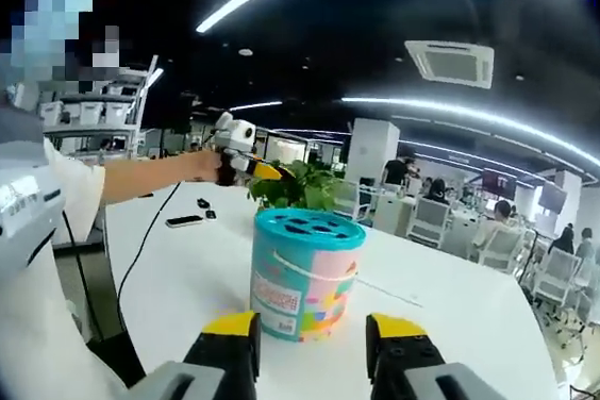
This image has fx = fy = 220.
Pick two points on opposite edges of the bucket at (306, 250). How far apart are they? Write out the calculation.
Real size ≈ 17.5 cm
Opposite edges: (251, 272), (353, 278)
Size in the image = √((353 - 251)² + (278 - 272)²) = 102 px
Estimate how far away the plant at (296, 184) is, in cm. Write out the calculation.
Real size ≈ 30.7 cm
Opposite edges: (252, 182), (332, 186)
Size in the image = √((332 - 252)² + (186 - 182)²) = 80 px
Depth = focal length × real size / size in the image = 220 × 30.7 / 80 = 84.4 cm
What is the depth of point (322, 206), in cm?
80.3
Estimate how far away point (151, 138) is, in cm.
445.1
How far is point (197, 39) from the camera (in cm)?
228.6
